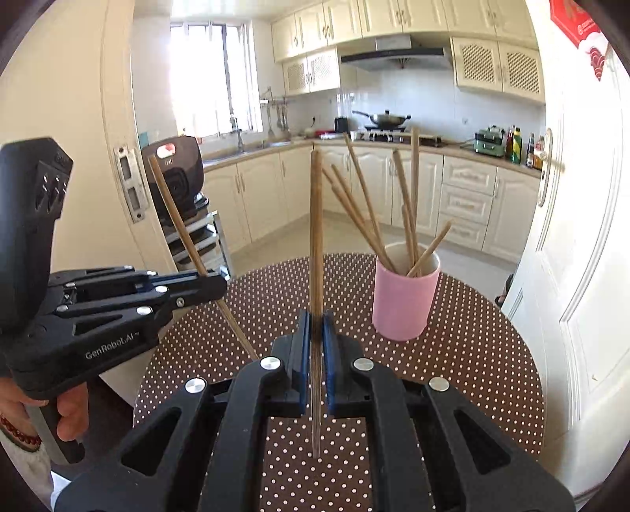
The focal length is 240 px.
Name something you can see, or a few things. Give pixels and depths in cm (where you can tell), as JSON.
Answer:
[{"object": "table", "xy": [472, 346], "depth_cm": 26.4}, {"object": "white door", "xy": [570, 236]}]

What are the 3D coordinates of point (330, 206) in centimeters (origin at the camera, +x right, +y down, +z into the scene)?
(16.0, -49.3, 235.9)

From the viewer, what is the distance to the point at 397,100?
1827 mm

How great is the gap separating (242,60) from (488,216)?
268.6 centimetres

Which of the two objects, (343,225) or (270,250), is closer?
(270,250)

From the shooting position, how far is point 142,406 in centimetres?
21.6

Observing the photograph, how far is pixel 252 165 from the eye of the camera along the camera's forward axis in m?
1.695

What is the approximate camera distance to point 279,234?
2.128 meters

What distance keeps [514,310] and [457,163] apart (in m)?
1.170

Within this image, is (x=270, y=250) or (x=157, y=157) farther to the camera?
(x=270, y=250)

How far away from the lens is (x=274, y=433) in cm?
20.5

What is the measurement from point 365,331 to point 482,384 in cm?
18.1

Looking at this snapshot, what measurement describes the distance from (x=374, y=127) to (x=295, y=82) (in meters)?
1.098

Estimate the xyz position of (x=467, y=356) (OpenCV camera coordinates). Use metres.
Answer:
(0.201, 0.130, 0.252)

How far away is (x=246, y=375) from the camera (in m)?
0.071

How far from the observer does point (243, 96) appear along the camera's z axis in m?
2.037

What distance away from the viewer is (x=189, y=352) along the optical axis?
30.5 cm

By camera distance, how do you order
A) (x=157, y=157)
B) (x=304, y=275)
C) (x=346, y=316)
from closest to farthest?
(x=346, y=316) < (x=304, y=275) < (x=157, y=157)
